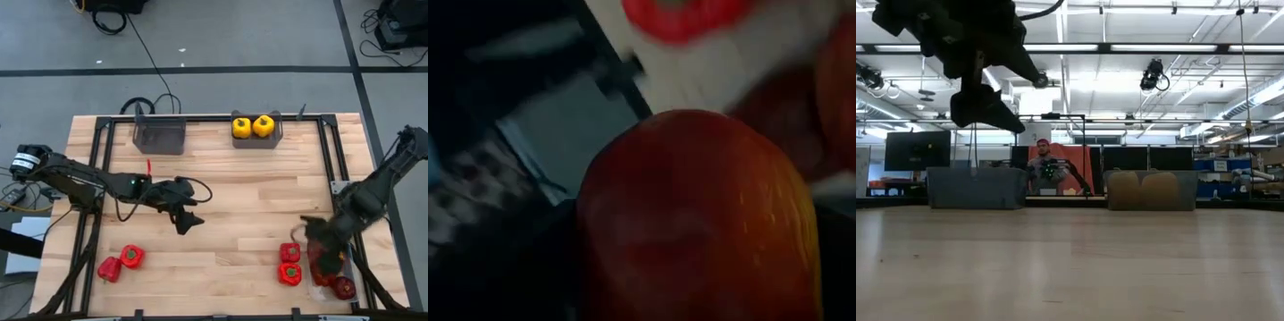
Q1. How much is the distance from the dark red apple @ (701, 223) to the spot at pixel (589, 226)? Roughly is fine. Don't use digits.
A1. Three centimetres.

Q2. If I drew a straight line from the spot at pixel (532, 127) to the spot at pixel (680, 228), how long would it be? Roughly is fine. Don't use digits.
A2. One hundred ninety-two centimetres.

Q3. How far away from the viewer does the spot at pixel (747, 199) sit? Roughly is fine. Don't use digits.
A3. Eight centimetres.

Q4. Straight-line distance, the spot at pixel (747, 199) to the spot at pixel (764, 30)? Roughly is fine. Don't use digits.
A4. Eighteen centimetres.

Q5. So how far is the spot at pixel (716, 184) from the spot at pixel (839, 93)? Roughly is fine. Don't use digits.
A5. Nine centimetres.

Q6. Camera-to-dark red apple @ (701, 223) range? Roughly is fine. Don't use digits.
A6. Seven centimetres.

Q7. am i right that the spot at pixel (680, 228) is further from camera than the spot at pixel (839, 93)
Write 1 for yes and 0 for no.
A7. 0

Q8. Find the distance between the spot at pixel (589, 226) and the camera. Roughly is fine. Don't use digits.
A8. Eight centimetres.

